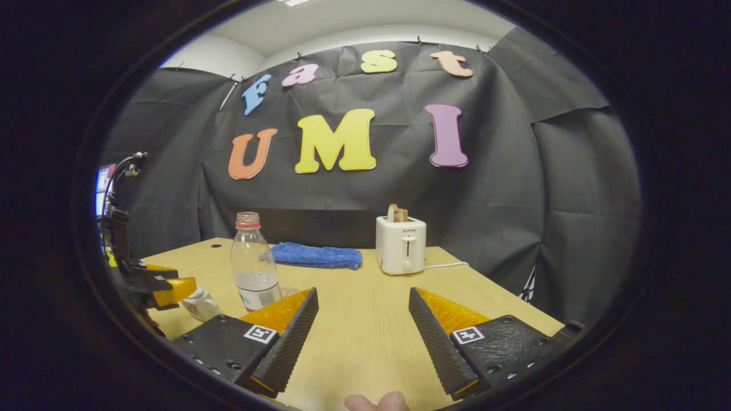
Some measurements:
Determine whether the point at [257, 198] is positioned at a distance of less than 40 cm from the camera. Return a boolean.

false

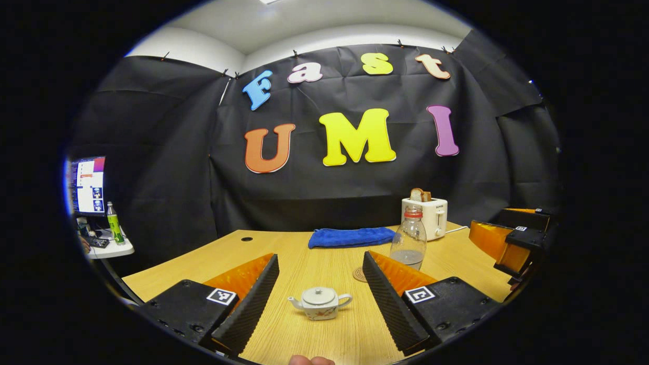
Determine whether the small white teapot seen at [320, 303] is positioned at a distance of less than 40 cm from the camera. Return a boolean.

true

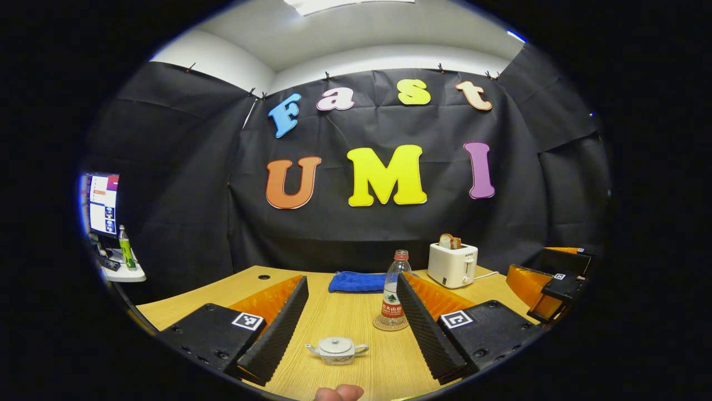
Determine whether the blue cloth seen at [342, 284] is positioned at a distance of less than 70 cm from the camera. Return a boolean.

true

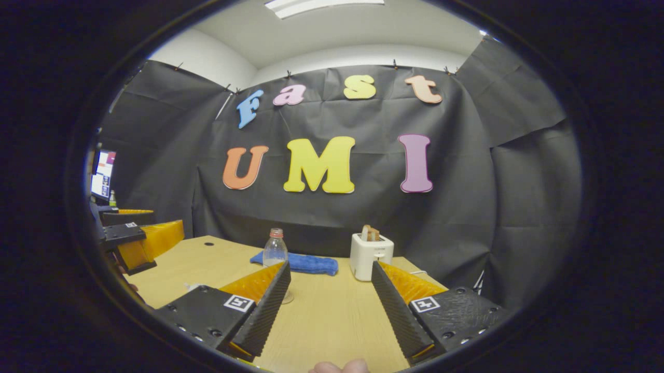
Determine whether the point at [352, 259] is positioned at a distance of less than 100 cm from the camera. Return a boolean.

true

